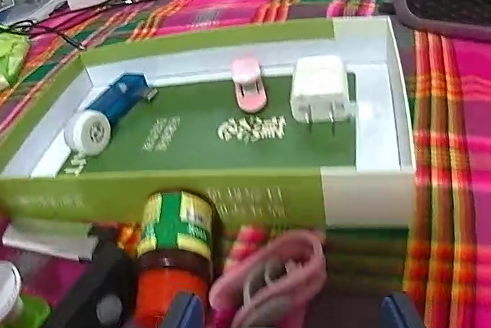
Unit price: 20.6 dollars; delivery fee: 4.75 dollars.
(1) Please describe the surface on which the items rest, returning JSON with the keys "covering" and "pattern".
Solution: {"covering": "cloth", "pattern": "multicoloured plaid"}
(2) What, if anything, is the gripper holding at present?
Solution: Nothing, as far as is visible
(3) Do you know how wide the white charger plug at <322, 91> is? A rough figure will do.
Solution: 0.03 meters.
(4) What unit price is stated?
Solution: 20.6 dollars
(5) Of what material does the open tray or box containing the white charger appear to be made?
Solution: It appears to be made of cardboard.
